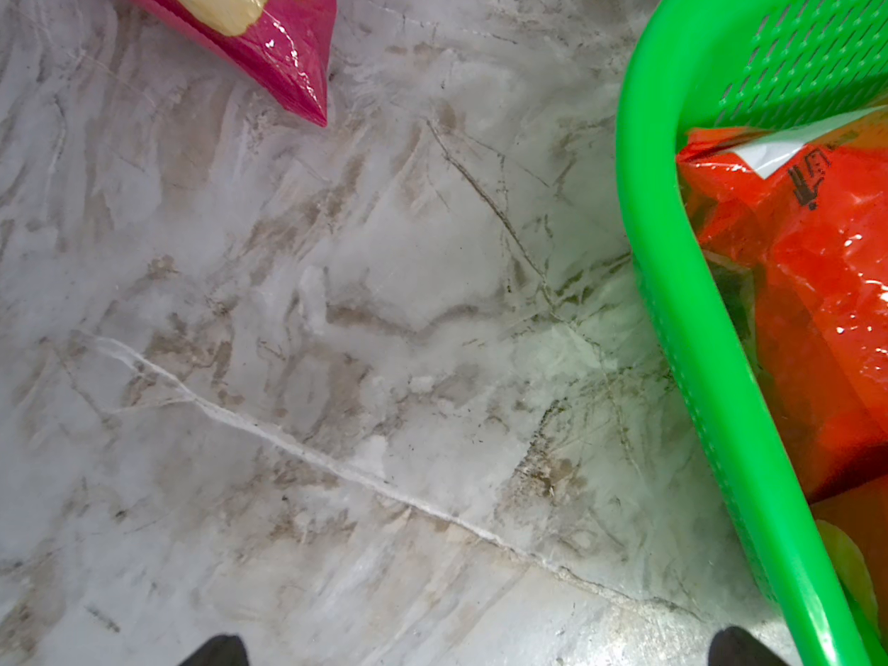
In an unaltered print of this photo, which half, right or left, should you tell a friend to check for the part of the pink bag @ (280, 50)?
Answer: left
Is there more horizontal room between the pink bag @ (280, 50) and the right edge of the photo than between it and the left edge?
Answer: yes
